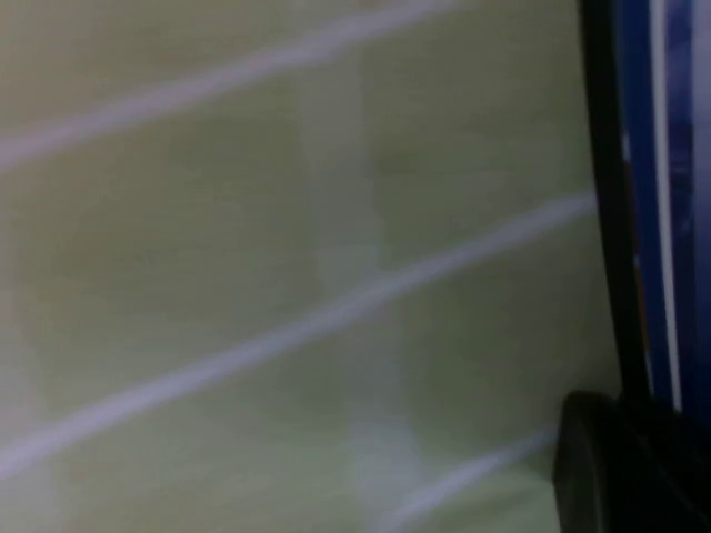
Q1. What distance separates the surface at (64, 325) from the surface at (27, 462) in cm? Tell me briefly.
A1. About 2.2 cm apart.

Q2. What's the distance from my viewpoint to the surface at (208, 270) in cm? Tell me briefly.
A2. Looks like 10.4 cm.

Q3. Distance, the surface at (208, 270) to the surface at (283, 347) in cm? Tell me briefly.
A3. Straight line: 1.8 cm.

